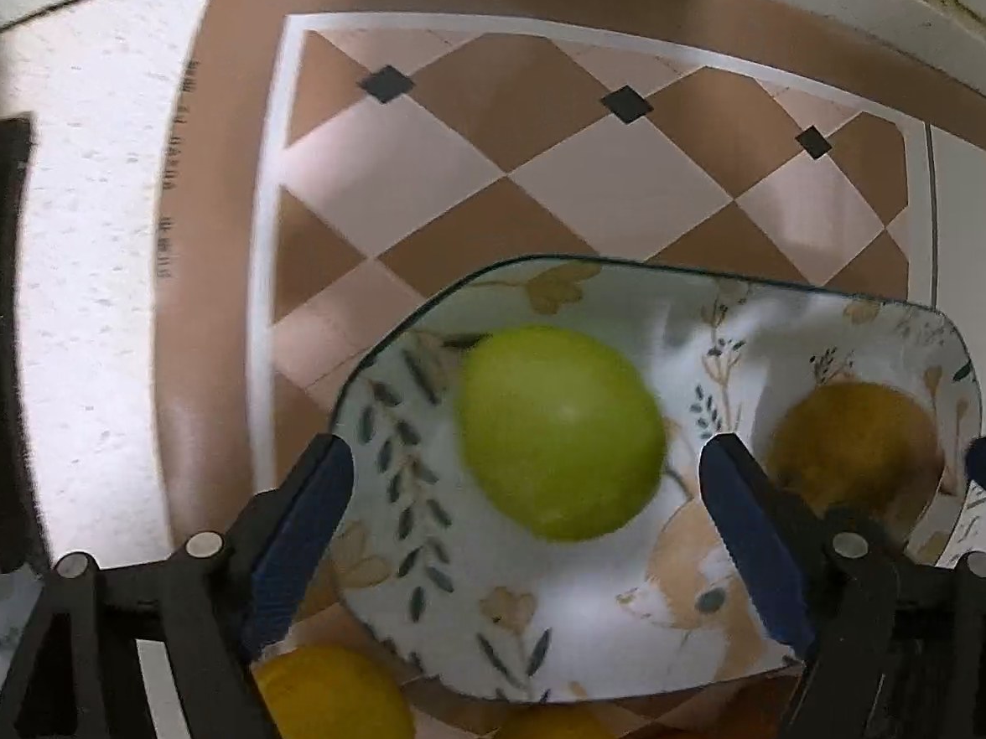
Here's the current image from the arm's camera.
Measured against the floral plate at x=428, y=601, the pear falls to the right in the image.
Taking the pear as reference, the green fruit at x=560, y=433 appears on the left side in the photo.
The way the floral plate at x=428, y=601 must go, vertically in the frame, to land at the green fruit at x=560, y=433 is up.
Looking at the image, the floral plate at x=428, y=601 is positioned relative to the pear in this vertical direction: down.
